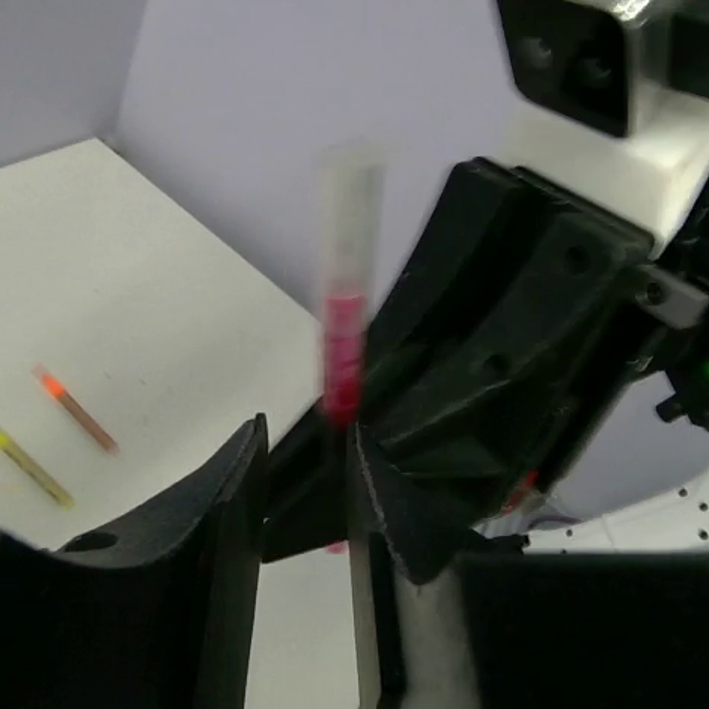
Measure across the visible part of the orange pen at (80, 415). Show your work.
Real size ≈ 11.7 cm
Opposite edges: (36, 368), (113, 450)
Size in pixels = √((113 − 36)² + (450 − 368)²) = 112 px
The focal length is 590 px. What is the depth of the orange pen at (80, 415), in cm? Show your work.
Distance from the camera = focal length × real size / size in pixels = 590 × 11.7 / 112 = 61.6 cm
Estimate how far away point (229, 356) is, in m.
0.726
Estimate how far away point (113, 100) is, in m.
0.821
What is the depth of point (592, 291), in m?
0.142
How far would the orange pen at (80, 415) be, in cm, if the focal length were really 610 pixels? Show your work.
Distance from the camera = focal length × real size / size in pixels = 610 × 11.7 / 112 = 63.7 cm
